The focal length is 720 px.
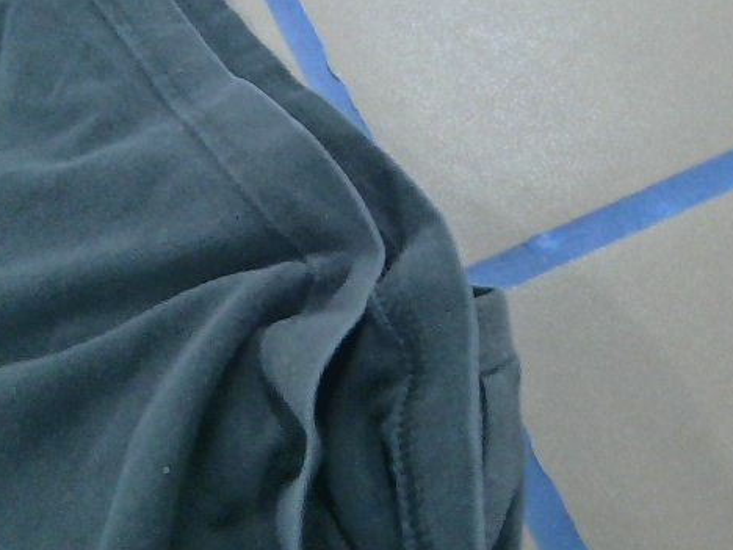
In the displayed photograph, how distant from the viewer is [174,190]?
19.2cm

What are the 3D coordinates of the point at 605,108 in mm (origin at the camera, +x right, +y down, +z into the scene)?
(66, -46, 204)

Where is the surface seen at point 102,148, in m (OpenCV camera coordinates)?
(-0.078, -0.037, 0.209)

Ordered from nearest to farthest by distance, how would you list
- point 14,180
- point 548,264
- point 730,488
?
point 730,488, point 548,264, point 14,180

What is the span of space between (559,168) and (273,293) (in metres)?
0.085

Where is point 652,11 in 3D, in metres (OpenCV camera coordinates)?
(0.082, -0.076, 0.214)

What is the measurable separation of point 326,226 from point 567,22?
0.327ft

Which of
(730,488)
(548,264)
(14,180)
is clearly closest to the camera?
(730,488)

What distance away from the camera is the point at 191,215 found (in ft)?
0.615

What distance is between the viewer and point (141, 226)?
0.190 m

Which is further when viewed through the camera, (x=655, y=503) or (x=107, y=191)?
(x=107, y=191)

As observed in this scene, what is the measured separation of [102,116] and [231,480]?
0.119 m

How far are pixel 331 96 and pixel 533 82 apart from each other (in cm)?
5.9

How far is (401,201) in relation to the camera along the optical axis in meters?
0.187

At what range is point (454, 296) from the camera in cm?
16.7

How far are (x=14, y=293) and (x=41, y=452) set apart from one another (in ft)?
0.150

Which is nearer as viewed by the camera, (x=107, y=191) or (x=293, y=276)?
(x=293, y=276)

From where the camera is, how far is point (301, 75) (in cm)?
22.5

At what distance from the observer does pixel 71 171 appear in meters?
0.206

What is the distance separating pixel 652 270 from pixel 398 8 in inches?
4.39

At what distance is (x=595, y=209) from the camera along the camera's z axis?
7.58 inches

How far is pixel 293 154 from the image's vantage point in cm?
18.4
